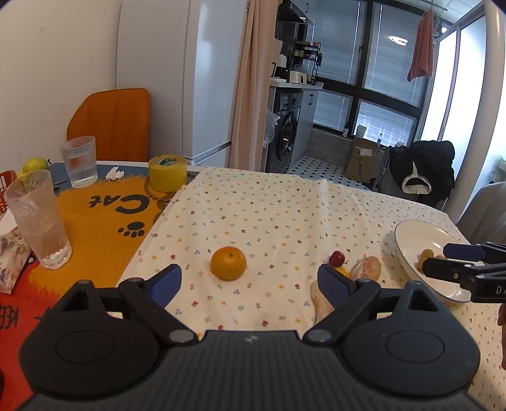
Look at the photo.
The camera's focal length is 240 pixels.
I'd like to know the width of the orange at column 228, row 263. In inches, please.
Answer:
Approximately 1.7in.
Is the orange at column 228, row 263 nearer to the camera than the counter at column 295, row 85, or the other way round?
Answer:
Going with the orange.
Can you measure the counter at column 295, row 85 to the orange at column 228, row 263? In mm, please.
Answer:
Around 1774mm.
